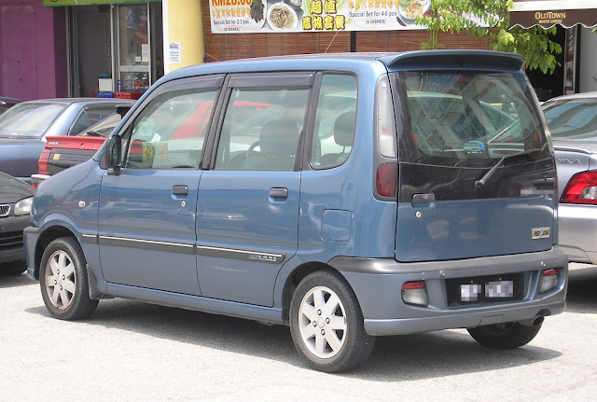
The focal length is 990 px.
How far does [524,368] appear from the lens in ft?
20.3

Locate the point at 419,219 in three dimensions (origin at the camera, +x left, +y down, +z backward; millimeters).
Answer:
(-696, 108, -5695)

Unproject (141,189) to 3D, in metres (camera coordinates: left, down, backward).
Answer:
(1.11, -0.08, -6.99)

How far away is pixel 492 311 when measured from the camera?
19.5 feet

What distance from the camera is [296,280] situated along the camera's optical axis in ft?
20.5

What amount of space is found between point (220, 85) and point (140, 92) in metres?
17.3

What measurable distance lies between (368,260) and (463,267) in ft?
1.91

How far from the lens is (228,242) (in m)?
6.43

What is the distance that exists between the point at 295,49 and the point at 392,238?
1388 cm

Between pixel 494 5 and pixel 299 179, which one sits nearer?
pixel 299 179

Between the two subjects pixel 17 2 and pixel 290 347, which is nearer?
pixel 290 347

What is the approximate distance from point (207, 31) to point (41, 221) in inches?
502

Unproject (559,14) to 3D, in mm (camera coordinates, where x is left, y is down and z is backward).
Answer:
(-3582, -2563, -13578)

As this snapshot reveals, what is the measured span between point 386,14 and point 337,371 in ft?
42.0

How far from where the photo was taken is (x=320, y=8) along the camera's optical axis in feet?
61.0

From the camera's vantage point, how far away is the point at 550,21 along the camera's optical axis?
13.4 metres

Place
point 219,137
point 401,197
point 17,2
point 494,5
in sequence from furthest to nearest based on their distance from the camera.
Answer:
point 17,2
point 494,5
point 219,137
point 401,197

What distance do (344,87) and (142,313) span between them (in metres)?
3.05

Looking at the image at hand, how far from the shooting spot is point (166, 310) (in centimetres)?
823

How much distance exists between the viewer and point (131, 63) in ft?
79.0

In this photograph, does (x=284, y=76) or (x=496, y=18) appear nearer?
(x=284, y=76)

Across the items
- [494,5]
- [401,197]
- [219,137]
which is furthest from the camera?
[494,5]

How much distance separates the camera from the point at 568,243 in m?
7.80
